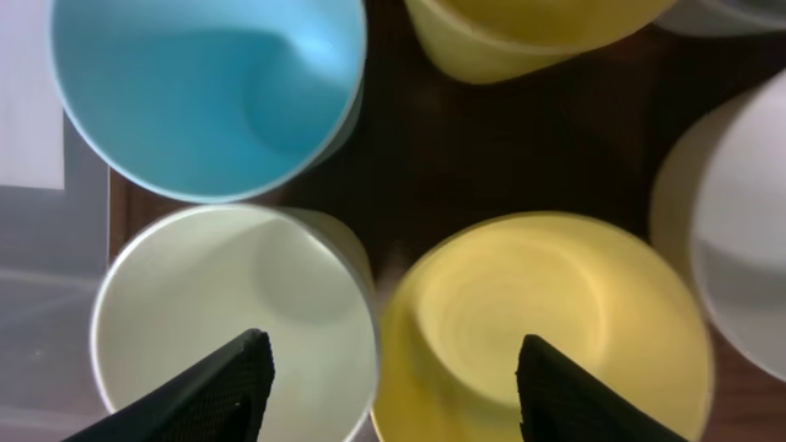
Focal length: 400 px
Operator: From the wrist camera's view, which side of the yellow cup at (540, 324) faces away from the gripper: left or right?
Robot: right
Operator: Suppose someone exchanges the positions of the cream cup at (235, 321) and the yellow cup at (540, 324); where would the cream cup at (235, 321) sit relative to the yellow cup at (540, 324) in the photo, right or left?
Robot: right
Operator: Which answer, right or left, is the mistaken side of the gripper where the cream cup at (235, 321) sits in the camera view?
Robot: right
